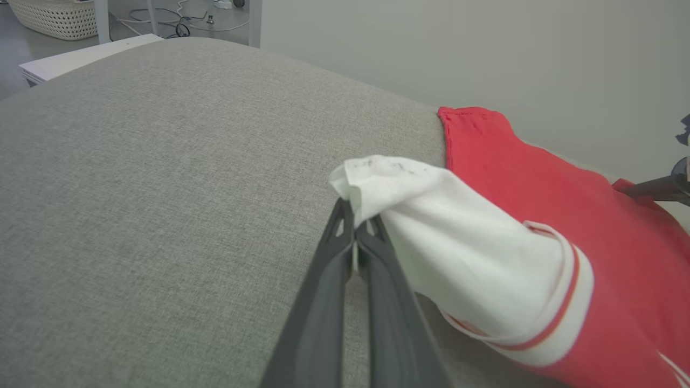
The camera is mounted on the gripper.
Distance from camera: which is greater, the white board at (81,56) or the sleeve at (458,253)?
The white board sits farther back.
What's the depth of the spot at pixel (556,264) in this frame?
The spot at pixel (556,264) sits about 0.110 m away.
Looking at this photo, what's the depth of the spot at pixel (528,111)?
Approximately 0.576 m.
